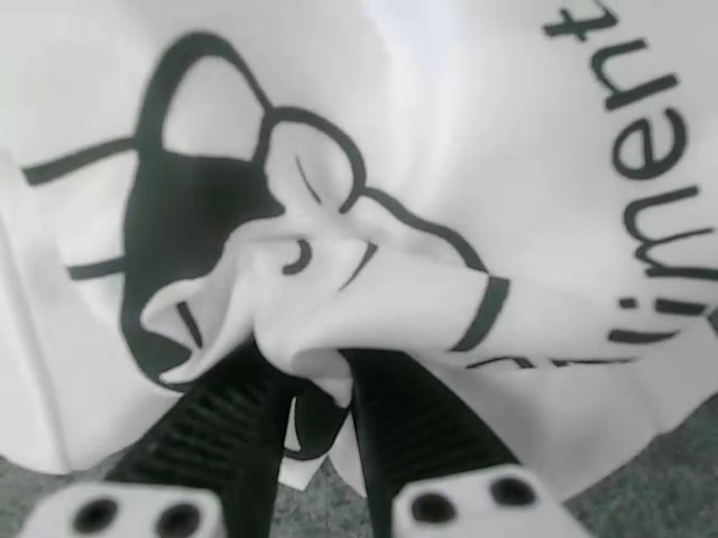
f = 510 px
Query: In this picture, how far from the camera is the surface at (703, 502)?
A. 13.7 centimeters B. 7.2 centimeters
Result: A
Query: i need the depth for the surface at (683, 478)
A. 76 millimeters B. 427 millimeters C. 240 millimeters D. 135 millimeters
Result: D
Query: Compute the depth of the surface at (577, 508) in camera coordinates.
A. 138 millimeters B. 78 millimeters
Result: A
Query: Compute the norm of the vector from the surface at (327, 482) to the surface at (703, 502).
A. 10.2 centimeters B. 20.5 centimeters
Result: A
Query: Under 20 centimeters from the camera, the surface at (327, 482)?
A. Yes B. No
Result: A
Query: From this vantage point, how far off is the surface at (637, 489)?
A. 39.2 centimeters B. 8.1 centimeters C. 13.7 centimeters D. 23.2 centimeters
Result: C
